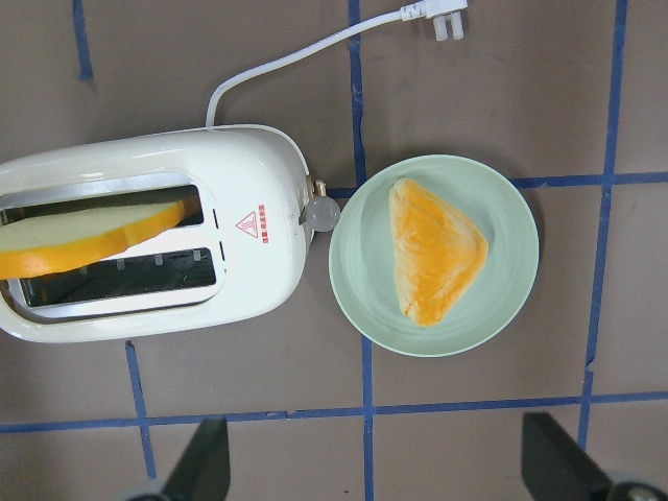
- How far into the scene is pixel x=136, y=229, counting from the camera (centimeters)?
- I'd say 27.3 centimeters.
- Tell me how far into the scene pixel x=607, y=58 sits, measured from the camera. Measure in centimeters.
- 43.3 centimeters.
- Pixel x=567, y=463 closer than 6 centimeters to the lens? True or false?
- False
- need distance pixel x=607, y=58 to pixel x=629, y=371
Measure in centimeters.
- Around 31.7 centimeters, point to point.
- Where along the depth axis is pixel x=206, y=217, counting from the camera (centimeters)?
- About 31.3 centimeters.
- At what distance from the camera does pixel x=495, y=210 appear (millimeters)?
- Its depth is about 455 millimeters.
